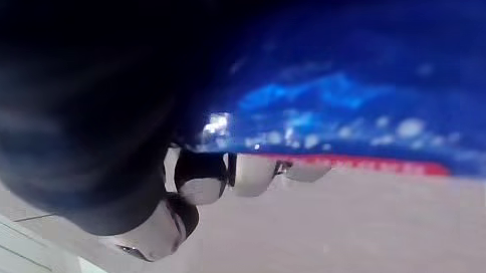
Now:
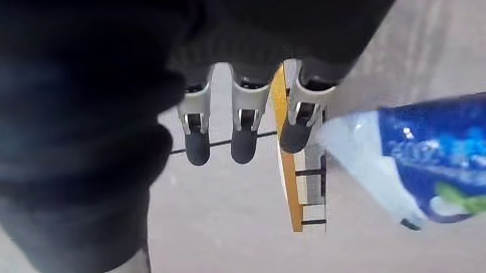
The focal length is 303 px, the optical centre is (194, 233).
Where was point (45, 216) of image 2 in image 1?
on the gripper
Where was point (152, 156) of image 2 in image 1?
on the gripper
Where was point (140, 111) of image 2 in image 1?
on the gripper
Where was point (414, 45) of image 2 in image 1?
out of view
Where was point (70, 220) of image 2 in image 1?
on the gripper
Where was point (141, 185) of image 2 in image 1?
on the gripper
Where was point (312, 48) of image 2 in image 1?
on the gripper
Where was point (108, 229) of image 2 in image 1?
on the gripper
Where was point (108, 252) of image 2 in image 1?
on the gripper
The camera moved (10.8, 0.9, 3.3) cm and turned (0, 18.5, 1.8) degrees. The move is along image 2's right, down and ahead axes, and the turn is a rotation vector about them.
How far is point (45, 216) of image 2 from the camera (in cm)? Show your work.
Same point in image 1: it moves with the camera, so can't triangulate
Depth ≈ 5.7 cm
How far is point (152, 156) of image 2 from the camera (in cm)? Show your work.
Same point in image 1: it moves with the camera, so can't triangulate
Depth ≈ 6.2 cm
